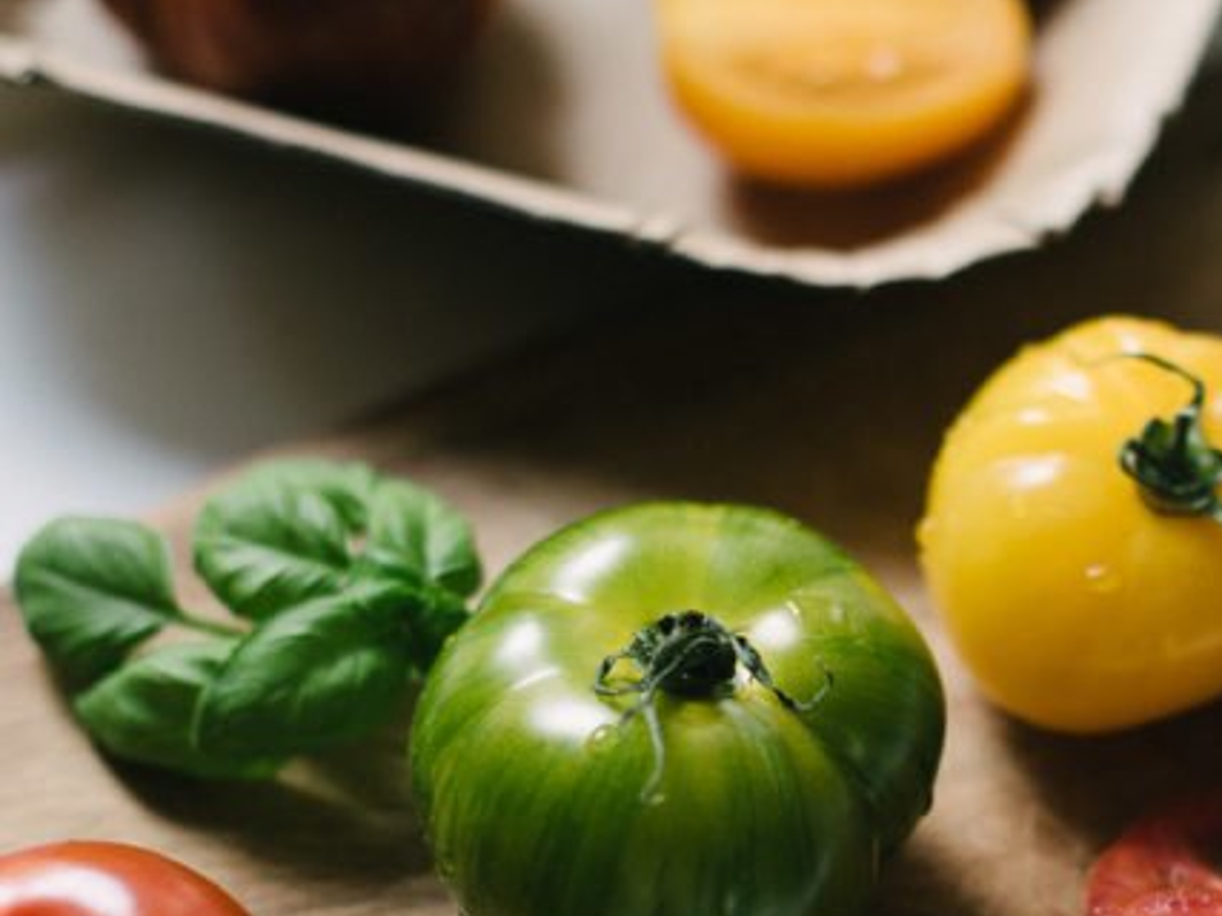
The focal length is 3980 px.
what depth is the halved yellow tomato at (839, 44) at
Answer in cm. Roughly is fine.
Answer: 63cm
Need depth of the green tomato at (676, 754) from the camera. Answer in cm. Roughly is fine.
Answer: 51cm
